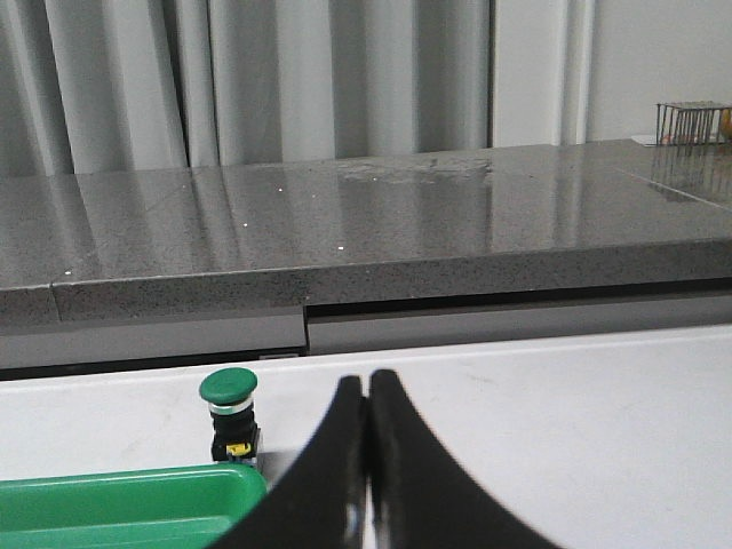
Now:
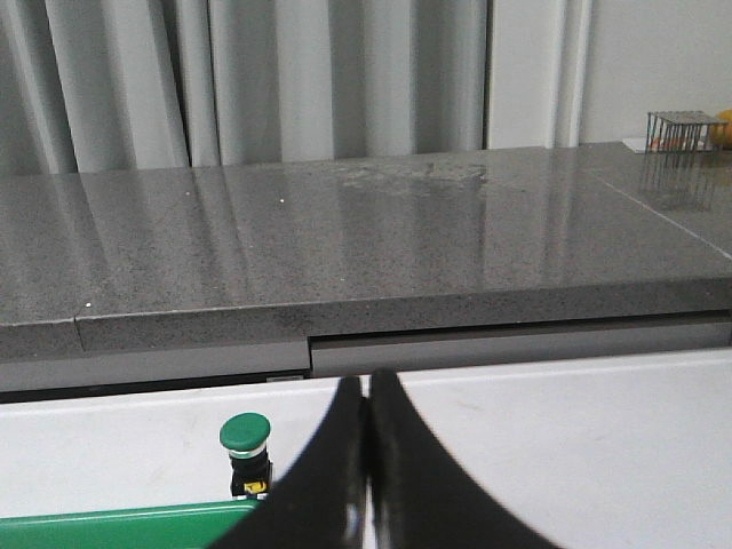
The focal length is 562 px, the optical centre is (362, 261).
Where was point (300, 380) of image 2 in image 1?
[294, 357]
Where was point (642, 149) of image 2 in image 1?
[652, 143]
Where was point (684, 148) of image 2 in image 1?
[696, 140]
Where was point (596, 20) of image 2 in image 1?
[600, 15]
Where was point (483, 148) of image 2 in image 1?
[488, 146]
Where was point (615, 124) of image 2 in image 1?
[623, 122]
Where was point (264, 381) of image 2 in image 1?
[256, 359]
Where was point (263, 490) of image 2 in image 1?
[247, 452]
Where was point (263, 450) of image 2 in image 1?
[248, 407]
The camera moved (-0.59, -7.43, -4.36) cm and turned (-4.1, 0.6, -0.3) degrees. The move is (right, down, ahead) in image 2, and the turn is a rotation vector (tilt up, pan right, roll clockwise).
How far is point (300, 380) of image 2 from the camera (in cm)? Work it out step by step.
Same point in image 1: (294, 357)
Lens distortion: small
With the camera's turn undone = (294, 357) rotated by (4.1, -0.6, 0.3) degrees = (288, 316)
Shift in y = 316 - 380 = -64 px
Pixels from centre = 316 - 261 = 55 px
Depth = (focal length * move down - pixels from centre * move ahead) / shift = (562 * (-7.43) - 55 * (-4.36)) / (-64) = (-4175.66 - (-239.8)) / (-64) = -3935.86 / (-64) = 61.5 cm
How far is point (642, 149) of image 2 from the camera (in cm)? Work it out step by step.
Same point in image 1: (652, 143)
Lens distortion: small
With the camera's turn undone = (652, 143) rotated by (4.1, -0.6, 0.3) degrees = (650, 103)
Shift in y = 103 - 149 = -46 px
Pixels from centre = 103 - 261 = -158 px
Depth = (focal length * move down - pixels from centre * move ahead) / shift = (562 * (-7.43) - (-158) * (-4.36)) / (-46) = (-4175.66 - 688.88) / (-46) = -4864.54 / (-46) = 105.8 cm
